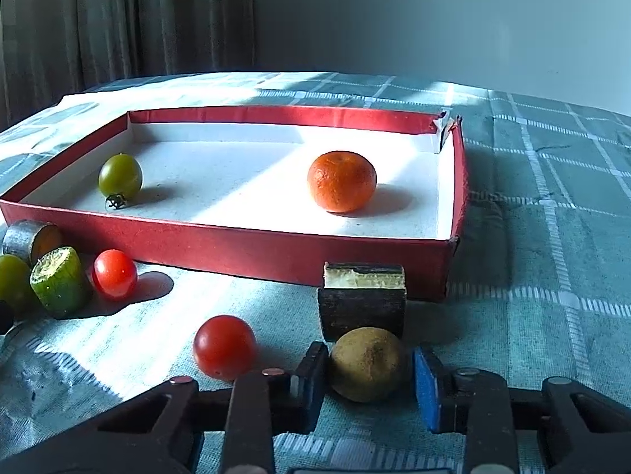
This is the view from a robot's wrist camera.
<question>After exchanging the positions of the green tomato located at 120,176 and the yellow-brown fruit located at 368,363, would the camera see the yellow-brown fruit located at 368,363 as the nearer of the two?</question>
<answer>no</answer>
<question>Towing the yellow-brown fruit located at 368,363 and the green tomato located at 120,176 away from the lens together, is the green tomato located at 120,176 the trailing one?</question>
<answer>no</answer>
<question>Would a gripper entering from the left border of the photo reach the green tomato located at 120,176 sooner than one entering from the right border?</question>
<answer>yes</answer>
<question>In a mirror-image copy of this photo, is the orange located at 342,181 to the right or left of the green tomato located at 120,176?</question>
<answer>left</answer>
